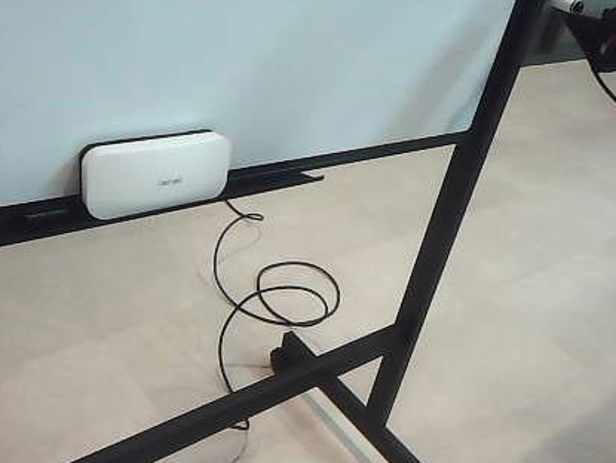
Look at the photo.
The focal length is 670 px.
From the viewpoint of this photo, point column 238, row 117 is 62.0 cm away.
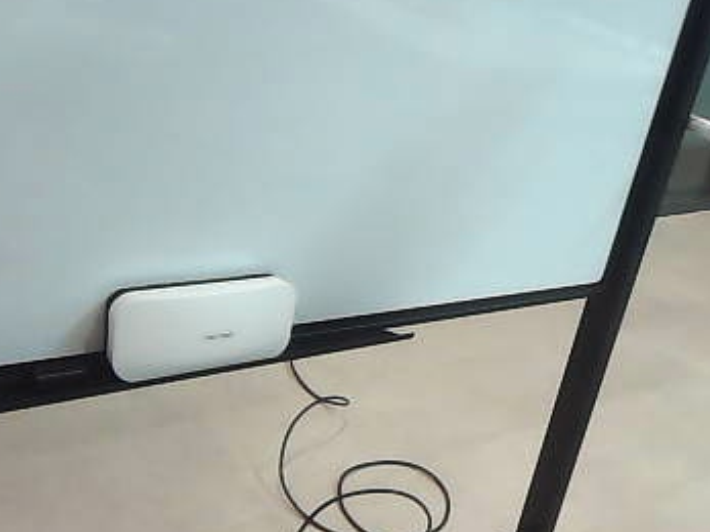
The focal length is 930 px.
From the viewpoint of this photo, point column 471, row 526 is 161.2 cm away.
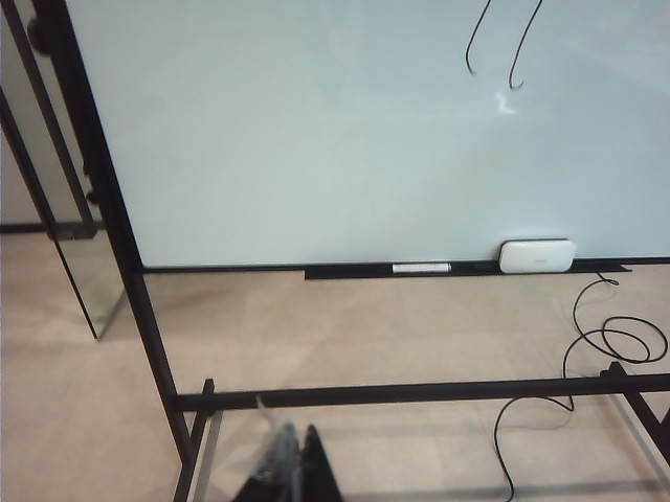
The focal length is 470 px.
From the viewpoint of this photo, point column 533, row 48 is 68.6 cm away.
